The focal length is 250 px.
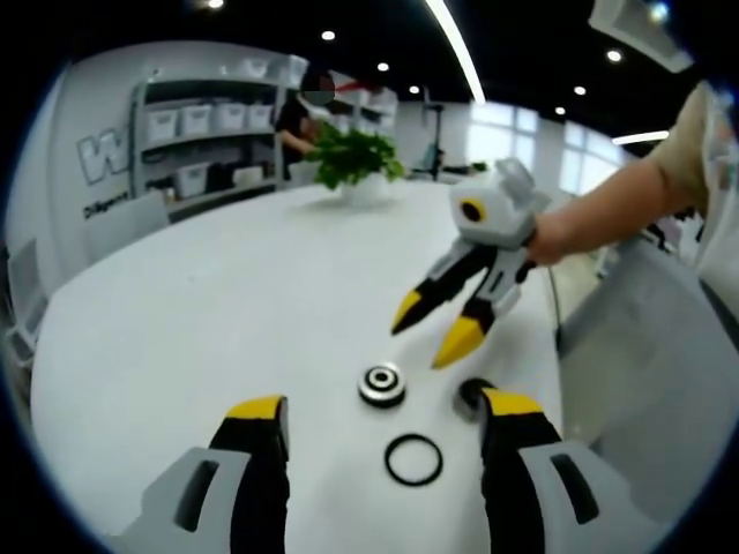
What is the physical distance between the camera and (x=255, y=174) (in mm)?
2090

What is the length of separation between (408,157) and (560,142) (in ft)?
10.695

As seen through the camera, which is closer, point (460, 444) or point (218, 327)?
point (460, 444)

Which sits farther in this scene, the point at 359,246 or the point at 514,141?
the point at 514,141

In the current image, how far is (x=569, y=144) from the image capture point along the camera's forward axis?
3.160 meters

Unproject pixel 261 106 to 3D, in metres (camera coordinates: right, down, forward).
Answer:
(-1.073, -1.612, 1.622)

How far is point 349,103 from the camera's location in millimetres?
2739

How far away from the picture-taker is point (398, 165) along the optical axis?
31.72 inches

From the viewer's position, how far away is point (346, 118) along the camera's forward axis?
2.954 meters

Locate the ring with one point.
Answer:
(413, 459)

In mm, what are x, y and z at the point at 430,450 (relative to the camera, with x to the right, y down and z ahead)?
(41, 134, 160)

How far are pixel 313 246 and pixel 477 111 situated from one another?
5.157 m

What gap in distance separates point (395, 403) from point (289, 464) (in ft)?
0.346

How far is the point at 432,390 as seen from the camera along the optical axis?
21.4cm

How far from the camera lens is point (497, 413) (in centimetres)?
8.1

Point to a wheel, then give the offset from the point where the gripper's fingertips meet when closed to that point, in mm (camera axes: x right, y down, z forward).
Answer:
[380, 384], offset (-2, 28, 81)

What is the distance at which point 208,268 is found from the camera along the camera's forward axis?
0.404 metres

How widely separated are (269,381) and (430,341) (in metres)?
0.181

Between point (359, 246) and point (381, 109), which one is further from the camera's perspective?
point (381, 109)
